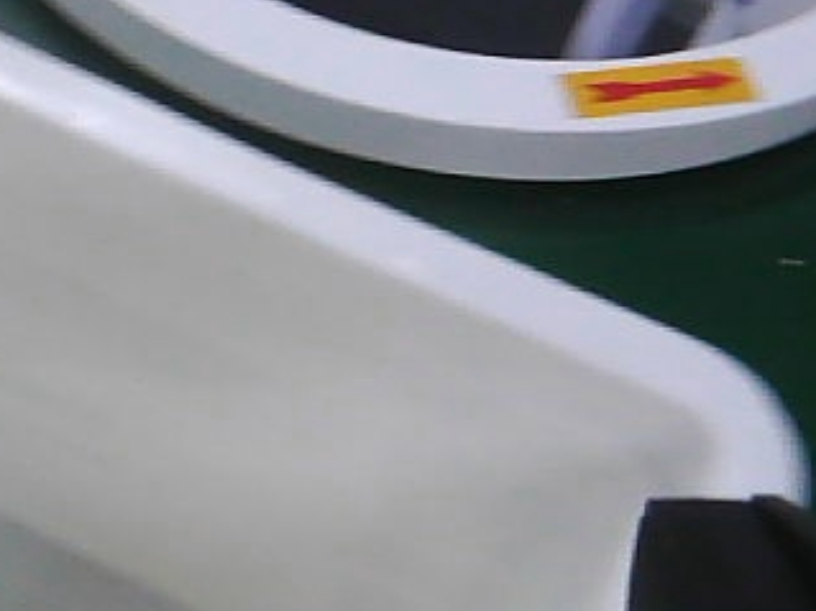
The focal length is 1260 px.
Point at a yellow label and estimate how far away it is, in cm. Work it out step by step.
Pixel: (661, 85)
Edges: (570, 96), (756, 79)
Span in the image = sqrt((756 - 570)^2 + (96 - 79)^2) = 187 px
True span: about 8.0 cm
Depth = focal length * true span / span in the image = 1260 * 8.0 / 187 = 53.9 cm
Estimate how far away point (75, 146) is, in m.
0.212
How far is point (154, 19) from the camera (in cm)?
50.5
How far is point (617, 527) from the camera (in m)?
0.239
